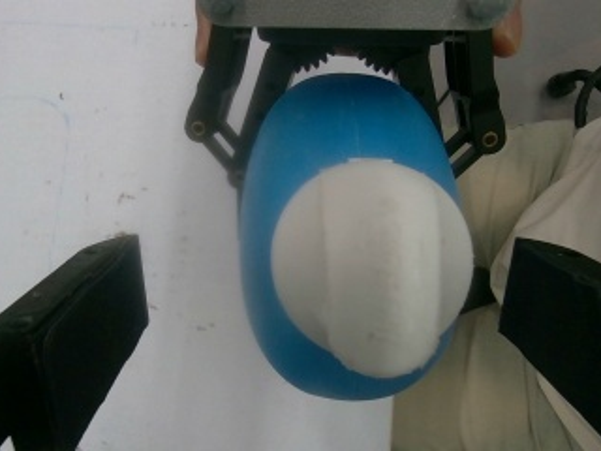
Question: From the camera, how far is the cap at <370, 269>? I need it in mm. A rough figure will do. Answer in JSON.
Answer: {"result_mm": 56}

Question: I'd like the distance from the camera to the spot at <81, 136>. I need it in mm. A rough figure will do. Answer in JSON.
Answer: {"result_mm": 349}

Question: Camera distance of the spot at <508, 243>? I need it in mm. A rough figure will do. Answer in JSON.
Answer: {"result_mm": 425}

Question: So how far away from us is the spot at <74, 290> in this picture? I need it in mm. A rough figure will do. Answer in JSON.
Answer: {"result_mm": 81}

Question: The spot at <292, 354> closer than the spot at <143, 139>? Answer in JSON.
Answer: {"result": true}

